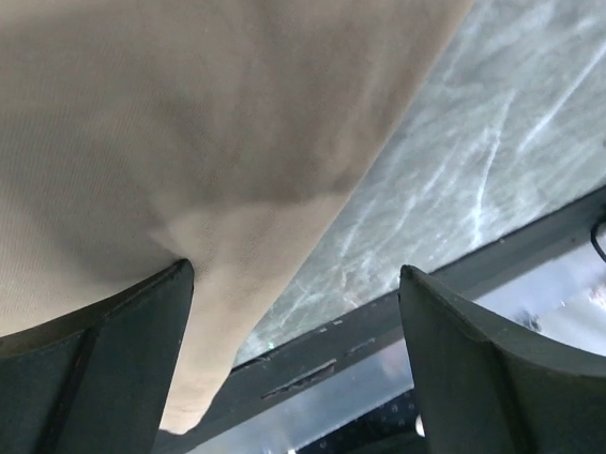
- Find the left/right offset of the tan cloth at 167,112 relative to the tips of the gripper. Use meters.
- left: 0.028 m
